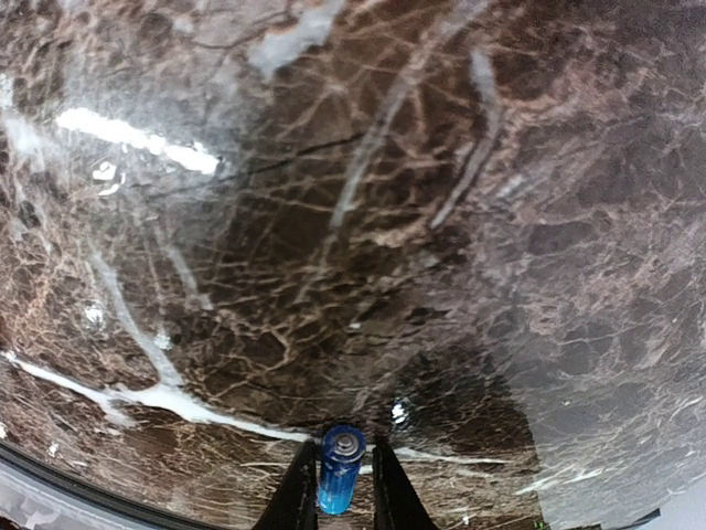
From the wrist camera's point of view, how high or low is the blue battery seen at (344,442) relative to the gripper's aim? 1.2 centimetres up.
